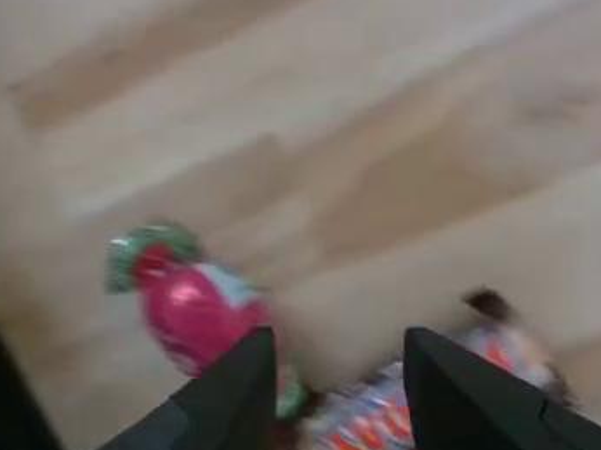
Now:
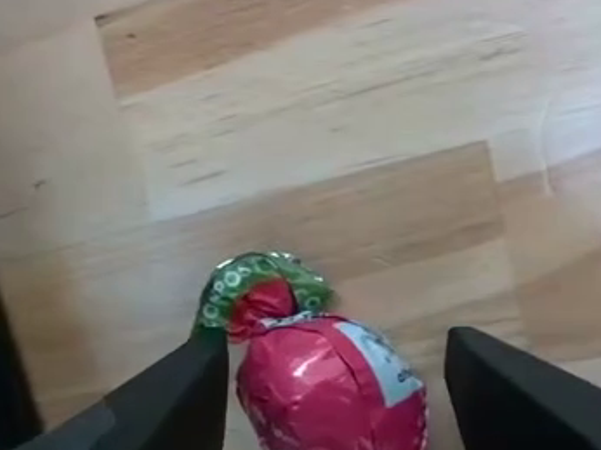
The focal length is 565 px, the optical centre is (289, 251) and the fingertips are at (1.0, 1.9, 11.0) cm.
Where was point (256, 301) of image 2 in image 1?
[148, 260]
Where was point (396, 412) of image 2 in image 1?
[242, 314]
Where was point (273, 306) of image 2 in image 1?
[160, 262]
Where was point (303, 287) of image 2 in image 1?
[176, 246]
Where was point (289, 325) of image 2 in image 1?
[171, 273]
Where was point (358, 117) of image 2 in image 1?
[190, 129]
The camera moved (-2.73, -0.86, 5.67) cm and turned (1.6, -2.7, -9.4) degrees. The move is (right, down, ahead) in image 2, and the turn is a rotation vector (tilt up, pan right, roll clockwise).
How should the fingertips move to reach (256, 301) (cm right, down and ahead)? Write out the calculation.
Same point in image 1: (148, 260)
Lens distortion: small
Without the rotation = (148, 260) rotated by (-1.6, 2.7, 9.4) degrees = (175, 255)
Parallax in x = 175 - 256 = -81 px
Pixels from centre = 175 - 289 = -114 px
Depth = (focal length * move right - pixels from centre * move ahead) / parallax = (565 * (-2.73) - (-114) * 5.67) / (-81) = (-1542.45 - (-646.38)) / (-81) = -896.07 / (-81) = 11.1 cm
Right of the camera = (x - centre x) * depth / focal length = (256 - 289) * 11.1 / 565 = -0.6 cm
Down from the camera = (y - centre y) * depth / focal length = (301 - 251) * 11.1 / 565 = 1.0 cm
Offset = (right, down, depth) - fingertips = (-0.6, 1.0, 11.1) - (1.0, 1.9, 11.0) = (-1.6, -0.9, 0.1) cm
Between the fingers? yes
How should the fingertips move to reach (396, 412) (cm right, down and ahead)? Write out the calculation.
Same point in image 1: (242, 314)
Lens distortion: small
Without the rotation = (242, 314) rotated by (-1.6, 2.7, 9.4) degrees = (258, 323)
Parallax in x = 258 - 396 = -138 px
Pixels from centre = 258 - 289 = -31 px
Depth = (focal length * move right - pixels from centre * move ahead) / parallax = (565 * (-2.73) - (-31) * 5.67) / (-138) = (-1542.45 - (-175.77)) / (-138) = -1366.68 / (-138) = 9.9 cm
Right of the camera = (x - centre x) * depth / focal length = (396 - 289) * 9.9 / 565 = 1.9 cm
Down from the camera = (y - centre y) * depth / focal length = (412 - 251) * 9.9 / 565 = 2.8 cm
Offset = (right, down, depth) - fingertips = (1.9, 2.8, 9.9) - (1.0, 1.9, 11.0) = (0.9, 0.9, -1.1) cm
Between the fingers? yes
